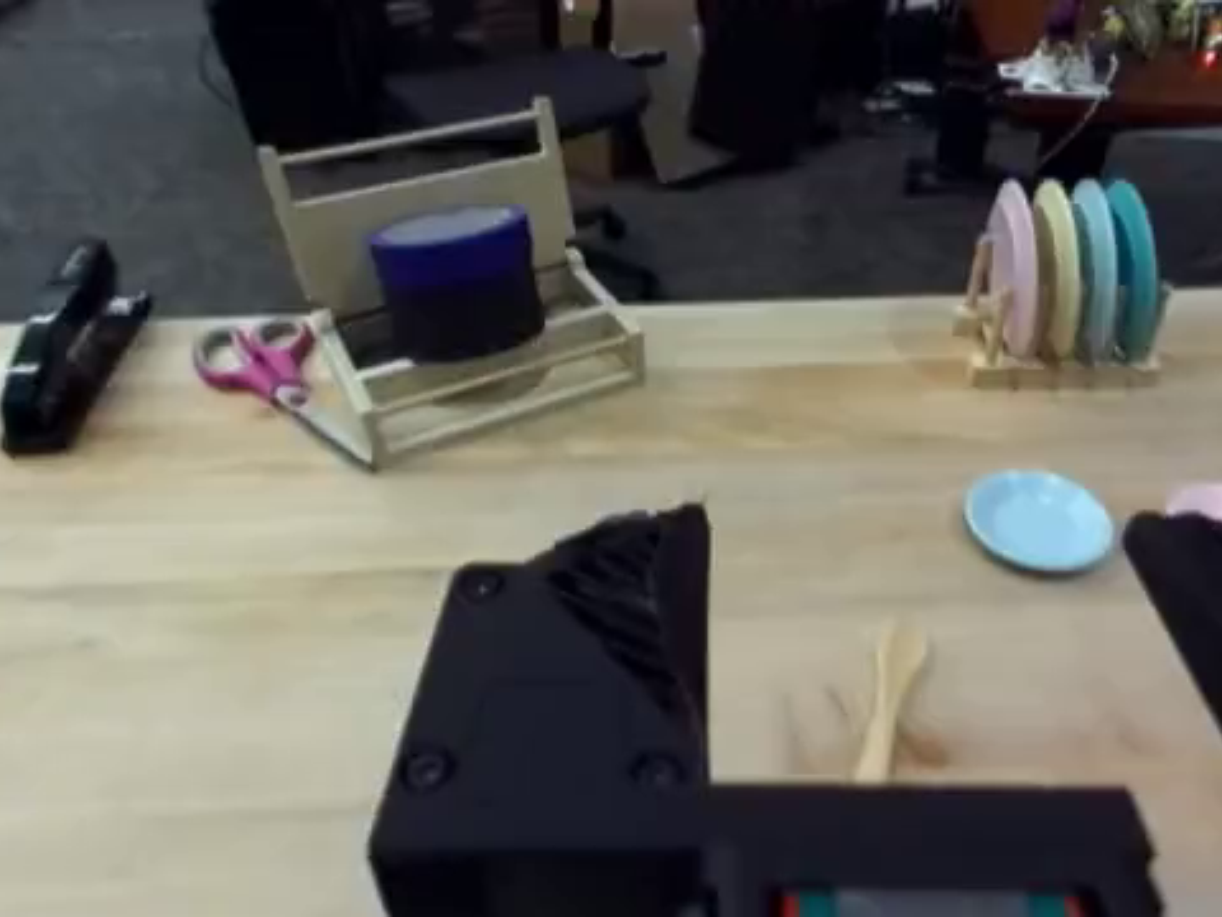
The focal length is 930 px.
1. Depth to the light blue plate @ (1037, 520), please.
around 521 mm
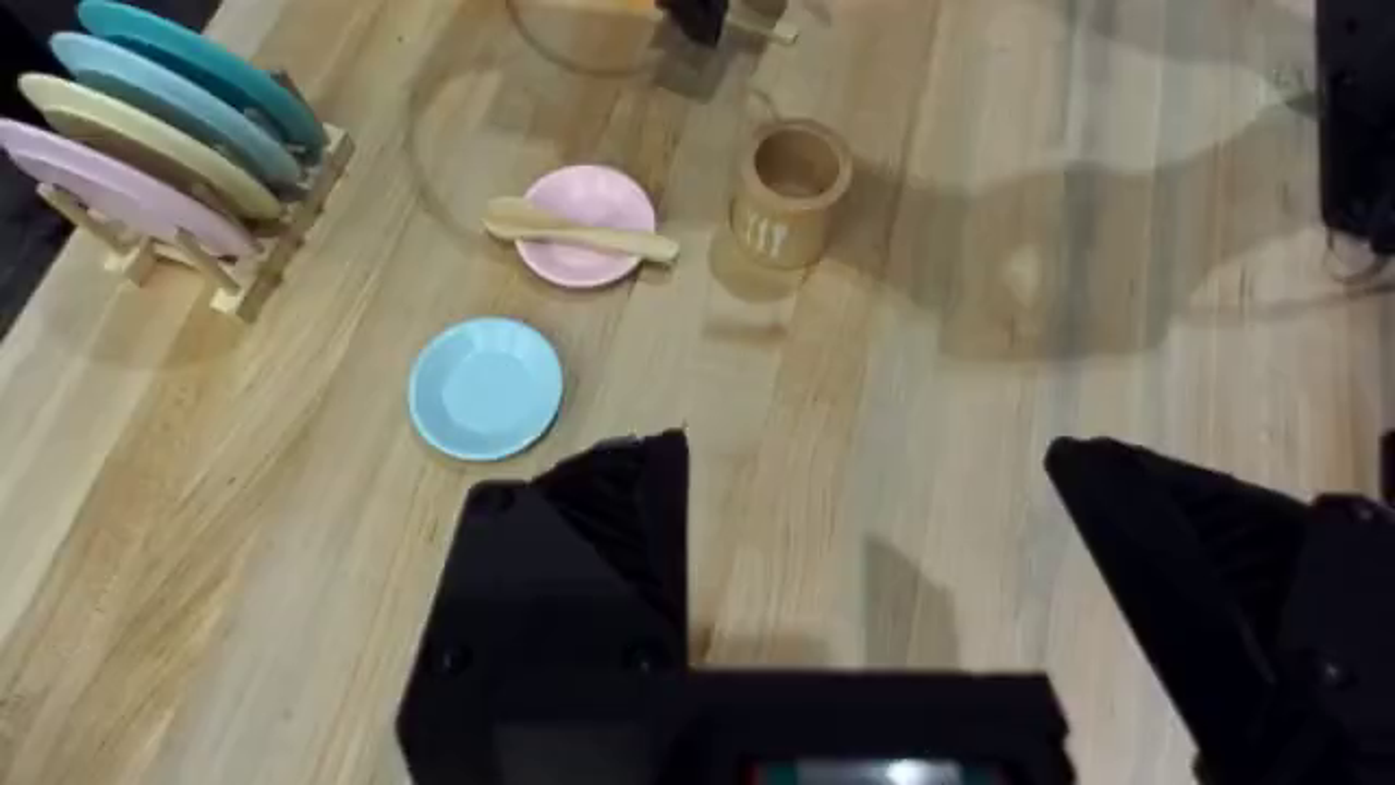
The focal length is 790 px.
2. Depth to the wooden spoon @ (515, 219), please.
around 439 mm
